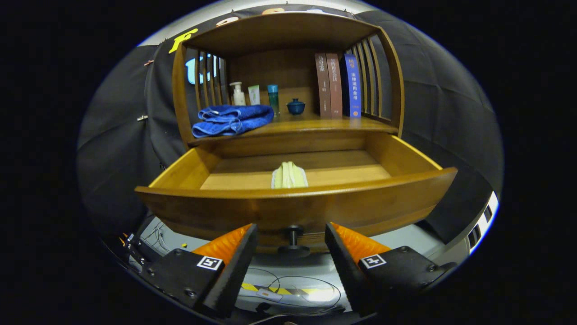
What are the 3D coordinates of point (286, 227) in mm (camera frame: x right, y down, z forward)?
(-7, 73, 149)

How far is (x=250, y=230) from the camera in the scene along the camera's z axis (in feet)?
0.391

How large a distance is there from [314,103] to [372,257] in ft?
2.065

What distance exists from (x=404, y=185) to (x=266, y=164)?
34.3cm

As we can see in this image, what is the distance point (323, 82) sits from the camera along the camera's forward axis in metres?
0.383

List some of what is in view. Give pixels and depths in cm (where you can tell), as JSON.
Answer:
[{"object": "pale yellow folded cloth", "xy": [289, 176]}, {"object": "pump bottle", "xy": [238, 94], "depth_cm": 46.8}, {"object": "teal bottle", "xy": [272, 97], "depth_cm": 47.9}, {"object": "blue lidded pot", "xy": [295, 106], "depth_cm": 46.8}, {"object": "wooden drawer", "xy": [293, 207], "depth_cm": 13.4}, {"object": "blue towel", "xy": [232, 119], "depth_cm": 30.6}]

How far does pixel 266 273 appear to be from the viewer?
0.185 metres

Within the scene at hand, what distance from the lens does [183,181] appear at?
0.259m

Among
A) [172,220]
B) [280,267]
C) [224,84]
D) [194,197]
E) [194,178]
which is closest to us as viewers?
[194,197]

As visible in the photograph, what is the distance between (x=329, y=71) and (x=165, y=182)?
1.790ft

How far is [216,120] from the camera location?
30.9 centimetres

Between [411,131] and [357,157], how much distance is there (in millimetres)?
633

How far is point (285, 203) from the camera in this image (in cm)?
13.1

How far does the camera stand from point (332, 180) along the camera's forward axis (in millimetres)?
321

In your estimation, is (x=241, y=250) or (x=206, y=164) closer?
(x=241, y=250)

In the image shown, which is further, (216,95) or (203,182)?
(216,95)

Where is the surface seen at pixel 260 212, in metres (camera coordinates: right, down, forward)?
(-0.031, 0.050, 0.137)

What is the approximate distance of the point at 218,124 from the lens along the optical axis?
308 millimetres
